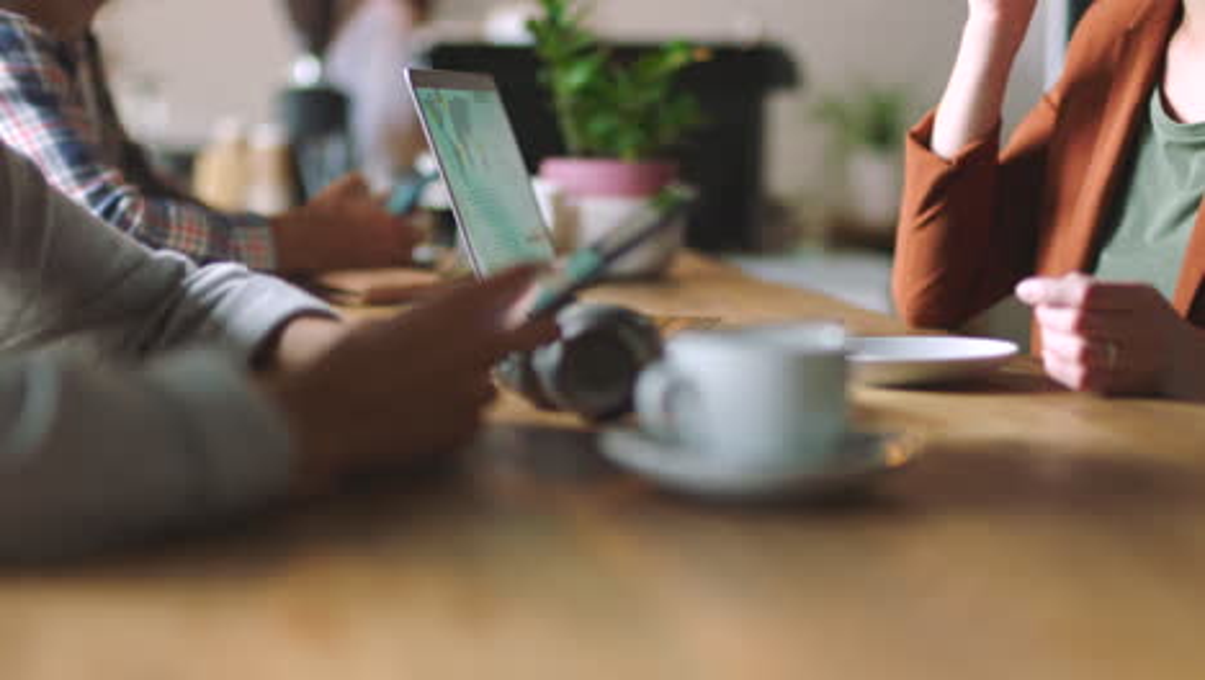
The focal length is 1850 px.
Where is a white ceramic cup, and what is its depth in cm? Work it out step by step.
Location: (750, 392)
Edge pixels: (637, 400), (845, 387)
Size in the image = sqrt((845 - 637)^2 + (400 - 387)^2) = 208 px
Physical size ≈ 10.1 cm
Distance from the camera = focal length * physical size / size in the image = 1850 * 10.1 / 208 = 89.8 cm
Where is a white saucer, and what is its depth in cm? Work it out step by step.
Location: (758, 477)
Edge pixels: (603, 454), (907, 464)
Size in the image = sqrt((907 - 603)^2 + (464 - 454)^2) = 304 px
Physical size ≈ 14.6 cm
Distance from the camera = focal length * physical size / size in the image = 1850 * 14.6 / 304 = 88.8 cm
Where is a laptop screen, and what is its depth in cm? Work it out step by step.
Location: (482, 171)
Edge pixels: (436, 75), (518, 264)
Size in the image = sqrt((518 - 436)^2 + (264 - 75)^2) = 206 px
Physical size ≈ 16.3 cm
Distance from the camera = focal length * physical size / size in the image = 1850 * 16.3 / 206 = 146.4 cm
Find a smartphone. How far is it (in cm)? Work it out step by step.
Location: (611, 248)
Edge pixels: (529, 312), (691, 189)
Size in the image = sqrt((691 - 529)^2 + (312 - 189)^2) = 203 px
Physical size ≈ 11.4 cm
Distance from the camera = focal length * physical size / size in the image = 1850 * 11.4 / 203 = 103.9 cm
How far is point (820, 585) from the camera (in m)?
0.811
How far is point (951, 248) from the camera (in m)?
1.644
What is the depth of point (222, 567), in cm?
81.6
